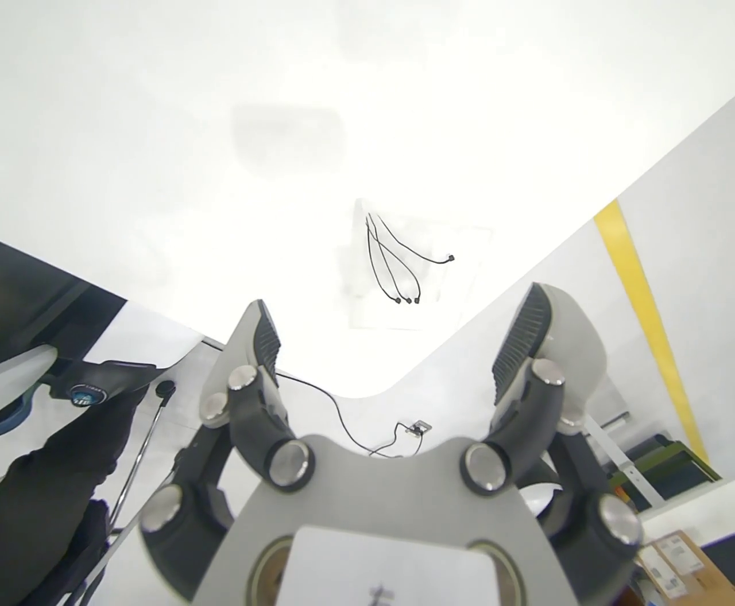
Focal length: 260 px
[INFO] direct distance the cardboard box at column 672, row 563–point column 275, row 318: 186 cm
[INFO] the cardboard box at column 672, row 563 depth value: 102 cm
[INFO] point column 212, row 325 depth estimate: 22 cm
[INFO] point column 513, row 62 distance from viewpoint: 17 cm
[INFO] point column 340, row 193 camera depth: 19 cm
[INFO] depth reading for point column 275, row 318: 23 cm
